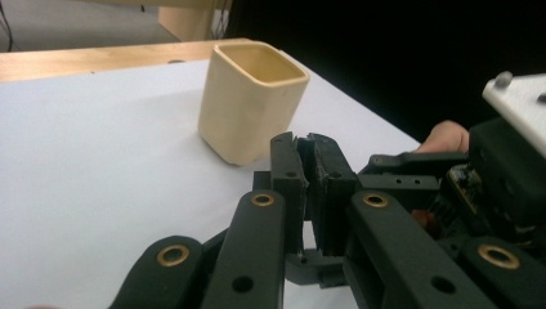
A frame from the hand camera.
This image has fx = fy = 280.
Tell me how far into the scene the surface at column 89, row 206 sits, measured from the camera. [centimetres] Roughly 23.1 cm from the viewpoint.
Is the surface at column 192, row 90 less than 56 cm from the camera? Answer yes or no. Yes.
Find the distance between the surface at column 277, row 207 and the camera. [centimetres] It's about 7.3 cm away.
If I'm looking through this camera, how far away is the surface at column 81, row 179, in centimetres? Approximately 24.7 cm.
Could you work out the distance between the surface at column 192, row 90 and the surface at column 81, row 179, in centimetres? approx 20.1 cm
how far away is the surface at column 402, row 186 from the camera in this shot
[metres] 0.142 m or so.
